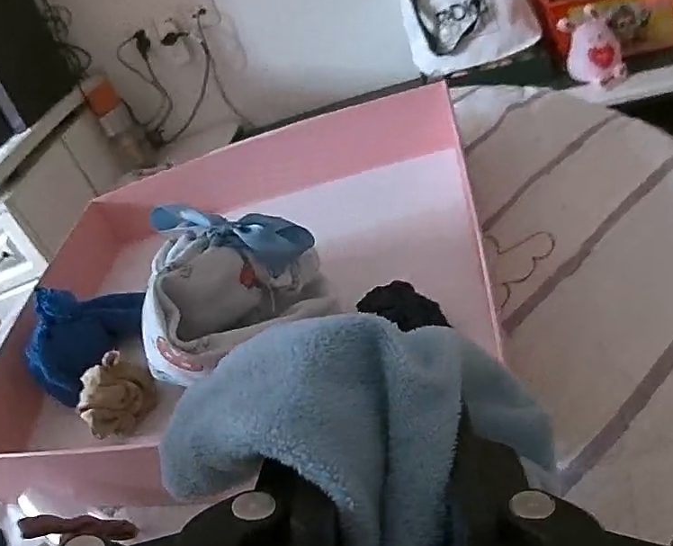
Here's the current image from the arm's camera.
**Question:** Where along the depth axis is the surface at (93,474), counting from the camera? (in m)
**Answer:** roughly 0.217 metres

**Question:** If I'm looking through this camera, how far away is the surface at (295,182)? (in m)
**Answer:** roughly 0.402 metres

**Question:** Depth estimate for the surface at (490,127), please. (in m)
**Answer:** roughly 0.371 metres

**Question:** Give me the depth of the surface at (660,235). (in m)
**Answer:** roughly 0.237 metres

